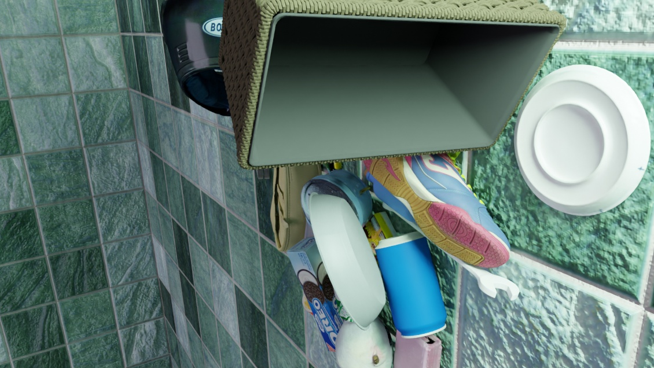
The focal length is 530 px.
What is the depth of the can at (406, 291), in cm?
79.3
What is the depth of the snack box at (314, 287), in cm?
100.7
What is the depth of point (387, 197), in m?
0.789
